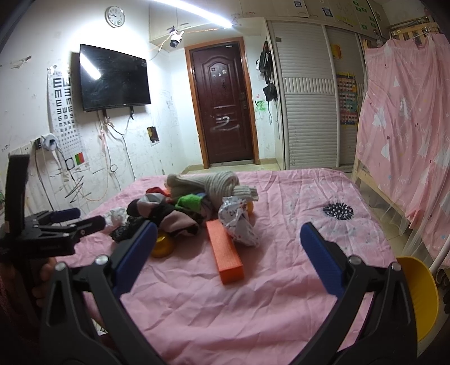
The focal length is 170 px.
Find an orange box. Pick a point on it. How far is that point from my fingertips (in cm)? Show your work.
Where the fingertips would meet: pixel (229, 224), depth ≈ 12.9 cm
Orange box: pixel (230, 266), depth ≈ 15.2 cm
Forward = object depth - fingertip depth = 15.2 - 12.9 = 2.3 cm
Right of the fingertips ≈ 0.1 cm
Down from the fingertips ≈ 5.1 cm
Straight-line distance = √(forward² + right² + down²) = √(2.3² + 0.1² + 5.1²) = 5.6 cm
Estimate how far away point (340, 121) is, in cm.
178.7
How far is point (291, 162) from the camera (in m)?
2.059
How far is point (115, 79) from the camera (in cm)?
107.8
